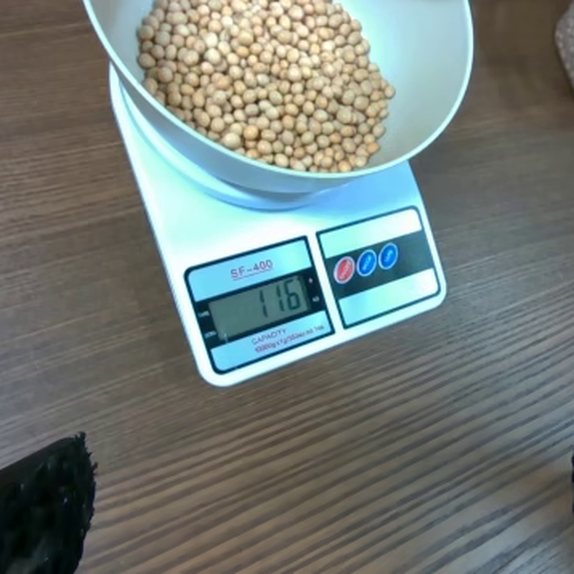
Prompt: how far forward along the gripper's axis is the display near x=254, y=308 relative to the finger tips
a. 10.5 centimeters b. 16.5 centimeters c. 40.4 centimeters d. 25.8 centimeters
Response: b.

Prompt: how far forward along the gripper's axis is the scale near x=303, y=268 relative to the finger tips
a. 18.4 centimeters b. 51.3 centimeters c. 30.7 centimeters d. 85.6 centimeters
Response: a.

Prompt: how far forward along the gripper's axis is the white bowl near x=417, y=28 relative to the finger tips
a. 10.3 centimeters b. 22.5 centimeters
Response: b.

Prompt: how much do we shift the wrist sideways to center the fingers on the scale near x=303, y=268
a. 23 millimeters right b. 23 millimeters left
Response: b.

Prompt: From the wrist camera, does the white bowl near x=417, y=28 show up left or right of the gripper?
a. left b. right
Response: b.

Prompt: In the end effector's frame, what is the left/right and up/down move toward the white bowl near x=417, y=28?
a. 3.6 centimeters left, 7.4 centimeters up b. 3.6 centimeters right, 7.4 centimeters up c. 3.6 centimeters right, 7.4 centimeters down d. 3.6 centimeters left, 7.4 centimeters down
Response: b.

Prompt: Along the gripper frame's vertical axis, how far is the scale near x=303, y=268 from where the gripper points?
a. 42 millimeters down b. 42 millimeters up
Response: a.

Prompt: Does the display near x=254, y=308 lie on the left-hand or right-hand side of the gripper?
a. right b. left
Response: b.

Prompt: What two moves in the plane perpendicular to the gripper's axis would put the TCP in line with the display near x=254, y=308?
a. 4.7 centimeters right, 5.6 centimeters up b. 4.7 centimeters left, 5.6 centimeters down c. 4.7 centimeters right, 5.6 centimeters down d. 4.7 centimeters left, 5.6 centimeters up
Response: b.

